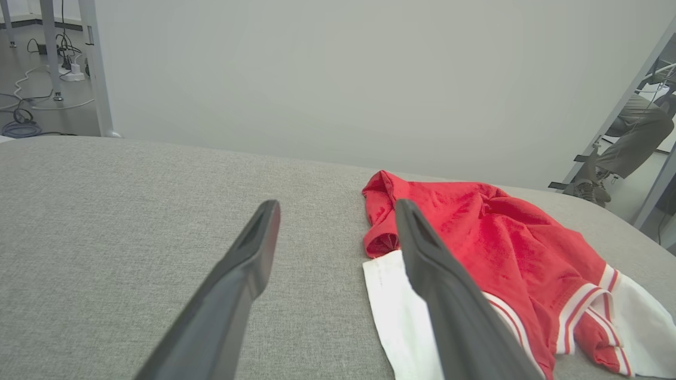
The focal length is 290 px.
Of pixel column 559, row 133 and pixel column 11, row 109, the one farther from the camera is pixel column 11, row 109.
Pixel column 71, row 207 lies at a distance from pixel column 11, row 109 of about 54.0 inches.
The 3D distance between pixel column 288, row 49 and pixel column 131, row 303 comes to 20.6 inches.
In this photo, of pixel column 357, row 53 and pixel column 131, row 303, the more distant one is pixel column 357, row 53.
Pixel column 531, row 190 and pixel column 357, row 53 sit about 17.2 inches from each other.
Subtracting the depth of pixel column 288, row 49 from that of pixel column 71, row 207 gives -12.5 inches.
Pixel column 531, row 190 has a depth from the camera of 22.6 inches.
